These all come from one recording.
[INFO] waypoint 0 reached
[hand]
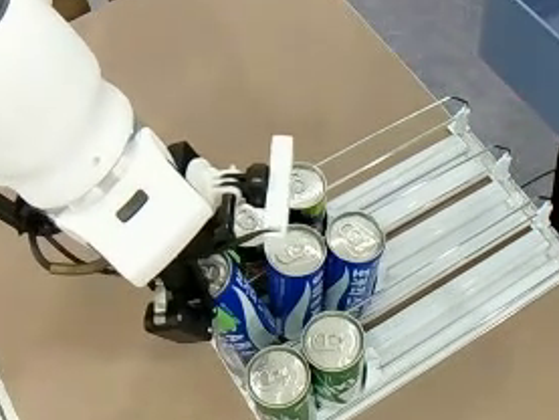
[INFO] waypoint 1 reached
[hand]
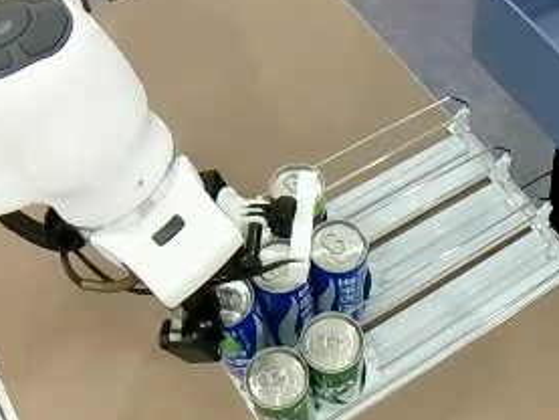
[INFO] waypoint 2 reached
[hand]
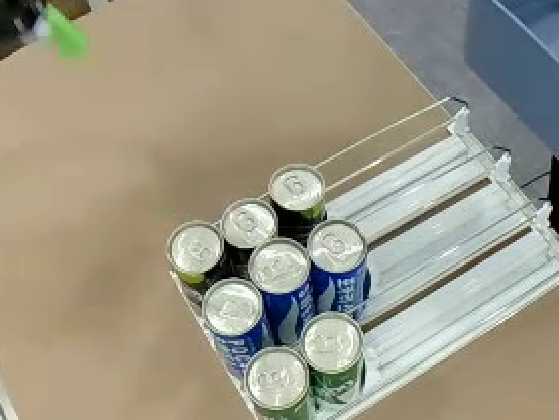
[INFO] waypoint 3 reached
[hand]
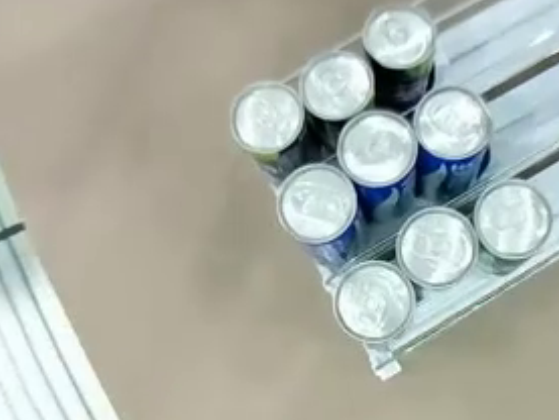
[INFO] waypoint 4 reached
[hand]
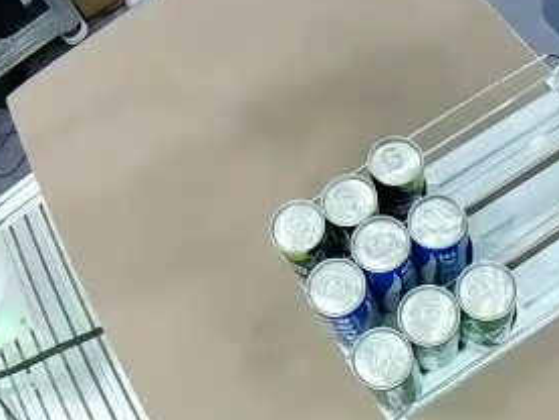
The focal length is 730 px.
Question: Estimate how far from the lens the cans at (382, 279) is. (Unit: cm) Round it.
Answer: 62 cm

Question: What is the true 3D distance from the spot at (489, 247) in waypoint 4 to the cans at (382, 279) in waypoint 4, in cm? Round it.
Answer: 17 cm

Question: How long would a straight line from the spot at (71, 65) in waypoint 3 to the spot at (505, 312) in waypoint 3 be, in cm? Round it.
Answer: 46 cm

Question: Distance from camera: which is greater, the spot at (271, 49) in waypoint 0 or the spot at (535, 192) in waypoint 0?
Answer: the spot at (535, 192) in waypoint 0

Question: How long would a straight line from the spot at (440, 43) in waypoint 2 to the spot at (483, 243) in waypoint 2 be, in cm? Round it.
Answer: 142 cm

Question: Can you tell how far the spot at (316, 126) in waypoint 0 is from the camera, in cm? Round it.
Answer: 86 cm

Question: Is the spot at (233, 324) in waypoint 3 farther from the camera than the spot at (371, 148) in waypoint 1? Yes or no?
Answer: no

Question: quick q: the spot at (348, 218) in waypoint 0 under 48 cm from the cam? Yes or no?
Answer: no

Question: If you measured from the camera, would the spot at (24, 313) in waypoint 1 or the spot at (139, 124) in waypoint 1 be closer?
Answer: the spot at (139, 124) in waypoint 1

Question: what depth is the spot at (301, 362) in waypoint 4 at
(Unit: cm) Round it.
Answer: 74 cm

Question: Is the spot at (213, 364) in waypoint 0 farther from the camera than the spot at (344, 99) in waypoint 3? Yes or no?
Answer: yes

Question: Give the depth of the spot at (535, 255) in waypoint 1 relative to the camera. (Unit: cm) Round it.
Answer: 74 cm

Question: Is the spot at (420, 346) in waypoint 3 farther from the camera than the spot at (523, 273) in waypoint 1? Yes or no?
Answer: no

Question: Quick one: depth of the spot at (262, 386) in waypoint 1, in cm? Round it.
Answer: 56 cm

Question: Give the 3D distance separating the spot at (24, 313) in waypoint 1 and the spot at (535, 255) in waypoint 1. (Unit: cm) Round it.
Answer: 56 cm

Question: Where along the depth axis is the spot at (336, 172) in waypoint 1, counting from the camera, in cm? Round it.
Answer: 82 cm

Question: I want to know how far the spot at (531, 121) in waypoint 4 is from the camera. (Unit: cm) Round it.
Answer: 77 cm

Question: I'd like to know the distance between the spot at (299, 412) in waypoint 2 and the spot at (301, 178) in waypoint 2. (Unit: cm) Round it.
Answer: 22 cm

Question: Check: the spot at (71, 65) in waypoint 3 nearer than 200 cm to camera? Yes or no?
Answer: yes

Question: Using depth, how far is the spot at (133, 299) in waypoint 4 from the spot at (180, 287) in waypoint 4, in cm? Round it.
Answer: 6 cm

